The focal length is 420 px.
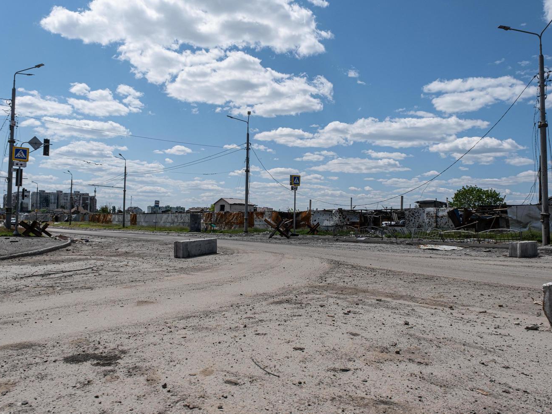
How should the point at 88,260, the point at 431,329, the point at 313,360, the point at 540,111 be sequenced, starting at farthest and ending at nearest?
the point at 540,111, the point at 88,260, the point at 431,329, the point at 313,360

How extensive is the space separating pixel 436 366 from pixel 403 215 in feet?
97.0

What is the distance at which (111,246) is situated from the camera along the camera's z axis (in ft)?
74.7

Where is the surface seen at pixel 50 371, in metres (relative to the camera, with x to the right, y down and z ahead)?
(-2.20, 1.60, 4.08)

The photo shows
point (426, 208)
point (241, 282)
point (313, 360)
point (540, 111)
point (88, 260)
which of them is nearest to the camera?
point (313, 360)

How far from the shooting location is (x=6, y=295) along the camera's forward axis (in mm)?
8147

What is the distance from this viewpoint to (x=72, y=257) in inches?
617

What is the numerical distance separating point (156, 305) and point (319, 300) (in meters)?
2.94

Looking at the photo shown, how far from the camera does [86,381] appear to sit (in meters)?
3.85

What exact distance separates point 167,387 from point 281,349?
148 cm

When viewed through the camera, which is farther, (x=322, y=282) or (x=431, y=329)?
(x=322, y=282)

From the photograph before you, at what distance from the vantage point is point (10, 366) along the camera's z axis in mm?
4206

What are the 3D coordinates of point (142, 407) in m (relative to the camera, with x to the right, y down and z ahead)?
(-1.07, 1.61, 3.36)

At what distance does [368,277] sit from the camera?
10.9 m

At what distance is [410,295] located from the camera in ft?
28.0

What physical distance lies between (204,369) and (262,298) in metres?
3.81

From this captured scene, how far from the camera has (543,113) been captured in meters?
18.8

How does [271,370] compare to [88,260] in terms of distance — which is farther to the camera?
[88,260]

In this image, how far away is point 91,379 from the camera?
12.8 ft

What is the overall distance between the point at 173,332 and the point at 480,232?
2271cm

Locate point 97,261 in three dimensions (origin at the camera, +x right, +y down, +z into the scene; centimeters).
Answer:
(-607, 186, 1425)

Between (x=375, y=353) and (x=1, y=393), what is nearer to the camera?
(x=1, y=393)

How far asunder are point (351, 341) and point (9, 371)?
144 inches
